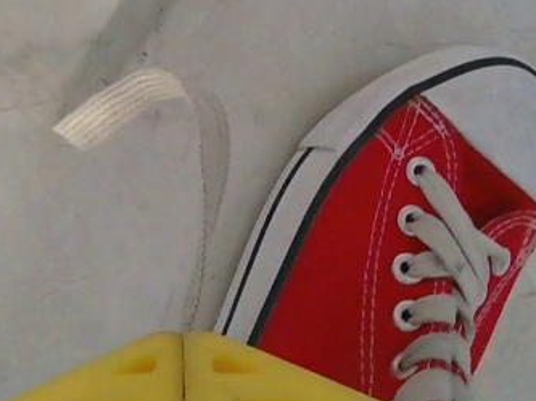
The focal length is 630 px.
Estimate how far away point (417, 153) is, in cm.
20.7
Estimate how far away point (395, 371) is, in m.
0.189
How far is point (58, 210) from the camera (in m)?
0.195
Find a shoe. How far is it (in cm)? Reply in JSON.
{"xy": [390, 247], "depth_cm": 19.7}
